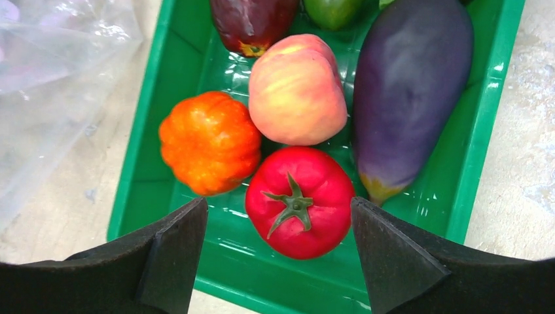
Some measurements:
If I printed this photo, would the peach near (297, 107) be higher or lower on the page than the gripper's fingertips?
Higher.

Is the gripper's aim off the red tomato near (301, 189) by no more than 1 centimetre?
No.

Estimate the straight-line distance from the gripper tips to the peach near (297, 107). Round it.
7 centimetres.

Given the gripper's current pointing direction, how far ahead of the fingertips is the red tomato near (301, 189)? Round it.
3 centimetres.

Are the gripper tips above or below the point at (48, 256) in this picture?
Above.

